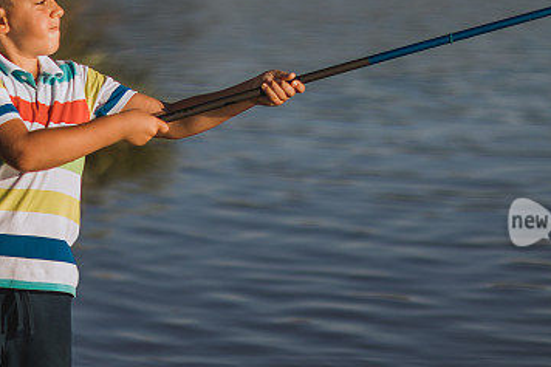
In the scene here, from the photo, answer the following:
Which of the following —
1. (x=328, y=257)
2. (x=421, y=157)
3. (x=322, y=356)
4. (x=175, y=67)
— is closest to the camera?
(x=322, y=356)

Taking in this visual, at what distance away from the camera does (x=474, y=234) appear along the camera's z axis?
704 inches

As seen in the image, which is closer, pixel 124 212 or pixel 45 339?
pixel 45 339

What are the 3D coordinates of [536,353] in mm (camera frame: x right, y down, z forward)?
(1165, 761, 13330)

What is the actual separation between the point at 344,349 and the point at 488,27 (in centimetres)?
500

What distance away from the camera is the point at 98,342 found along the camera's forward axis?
14152 mm

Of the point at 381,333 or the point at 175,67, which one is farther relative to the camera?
the point at 175,67

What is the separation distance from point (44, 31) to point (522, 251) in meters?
9.04

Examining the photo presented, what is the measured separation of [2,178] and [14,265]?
24 centimetres

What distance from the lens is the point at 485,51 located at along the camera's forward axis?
35.6 meters

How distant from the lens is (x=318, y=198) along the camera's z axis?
66.6ft

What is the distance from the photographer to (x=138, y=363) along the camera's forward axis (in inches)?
530

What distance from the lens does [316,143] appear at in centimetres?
2476

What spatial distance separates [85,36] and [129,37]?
16.3 meters

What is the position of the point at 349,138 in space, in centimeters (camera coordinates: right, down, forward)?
(62, -38, 2500)

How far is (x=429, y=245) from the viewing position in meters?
17.5

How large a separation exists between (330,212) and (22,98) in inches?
448

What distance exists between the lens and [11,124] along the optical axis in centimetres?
773

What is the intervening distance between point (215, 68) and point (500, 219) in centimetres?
1600

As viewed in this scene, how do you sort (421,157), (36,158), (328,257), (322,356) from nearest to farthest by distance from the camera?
(36,158) → (322,356) → (328,257) → (421,157)

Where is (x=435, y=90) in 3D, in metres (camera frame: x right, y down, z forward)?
(1.60, -0.93, 29.84)

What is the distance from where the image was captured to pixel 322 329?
14372 millimetres

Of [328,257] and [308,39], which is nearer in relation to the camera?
[328,257]
